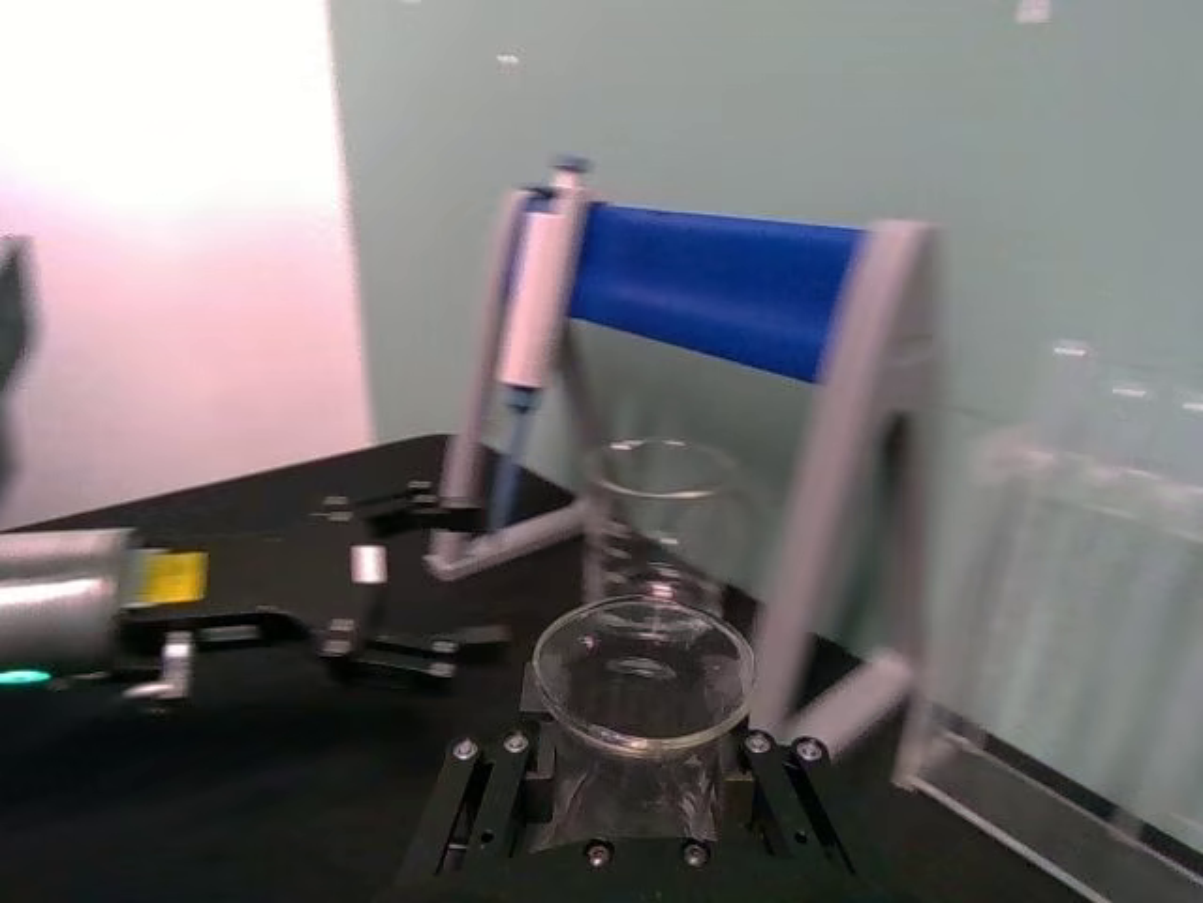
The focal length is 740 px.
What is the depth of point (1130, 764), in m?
0.35
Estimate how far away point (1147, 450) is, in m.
0.28
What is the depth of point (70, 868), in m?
0.32
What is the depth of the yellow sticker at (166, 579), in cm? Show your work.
Physical size ≈ 2.3 cm
Opposite edges: (143, 579), (205, 579)
Size in pixels = 205 - 143 = 62 px
Distance from the camera = focal length * physical size / size in pixels = 740 * 2.3 / 62 = 27.5 cm
